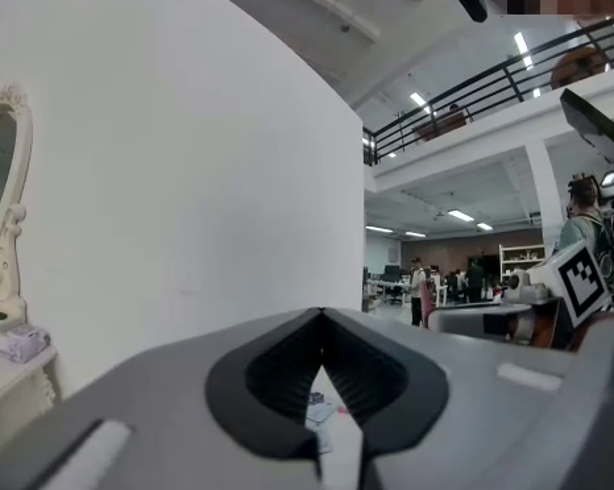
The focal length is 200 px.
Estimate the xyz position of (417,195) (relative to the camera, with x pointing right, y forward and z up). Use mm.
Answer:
(2256, 3629, 973)

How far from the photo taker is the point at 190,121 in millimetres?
606

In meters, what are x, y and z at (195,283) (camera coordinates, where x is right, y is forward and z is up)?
(-0.370, 0.628, -0.136)

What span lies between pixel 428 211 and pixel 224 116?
4655 millimetres

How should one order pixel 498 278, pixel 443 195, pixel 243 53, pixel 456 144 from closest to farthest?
pixel 243 53, pixel 456 144, pixel 443 195, pixel 498 278

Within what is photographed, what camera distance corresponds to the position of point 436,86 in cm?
391.4

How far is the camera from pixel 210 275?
0.65m

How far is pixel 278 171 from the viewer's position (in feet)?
2.58

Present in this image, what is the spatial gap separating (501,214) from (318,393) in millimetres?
6149

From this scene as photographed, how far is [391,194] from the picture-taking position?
332.3 cm

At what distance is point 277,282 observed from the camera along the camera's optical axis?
2.537 feet

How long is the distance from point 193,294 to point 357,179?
0.92 metres

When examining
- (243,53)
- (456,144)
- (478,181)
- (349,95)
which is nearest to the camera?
(243,53)

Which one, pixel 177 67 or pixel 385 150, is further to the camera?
pixel 385 150

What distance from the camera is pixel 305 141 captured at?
2.800ft

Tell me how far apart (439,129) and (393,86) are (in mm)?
3497

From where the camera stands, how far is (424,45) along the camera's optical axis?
226.6 cm

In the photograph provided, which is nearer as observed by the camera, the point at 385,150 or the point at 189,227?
the point at 189,227

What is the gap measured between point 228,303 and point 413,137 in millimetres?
3800

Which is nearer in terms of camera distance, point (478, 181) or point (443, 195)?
point (478, 181)

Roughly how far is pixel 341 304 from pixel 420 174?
247.8cm

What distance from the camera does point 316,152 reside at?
0.89 m

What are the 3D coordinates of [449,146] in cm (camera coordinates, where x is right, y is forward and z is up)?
(185.7, 200.5, 123.1)
